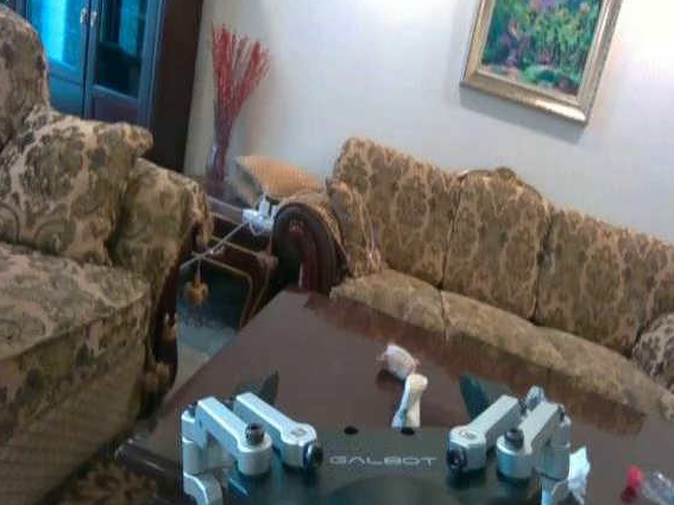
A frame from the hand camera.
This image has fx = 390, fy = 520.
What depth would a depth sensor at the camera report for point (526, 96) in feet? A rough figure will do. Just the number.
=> 8
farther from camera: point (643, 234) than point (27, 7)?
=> no
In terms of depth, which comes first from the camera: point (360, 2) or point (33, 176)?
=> point (33, 176)
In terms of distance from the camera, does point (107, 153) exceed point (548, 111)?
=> no
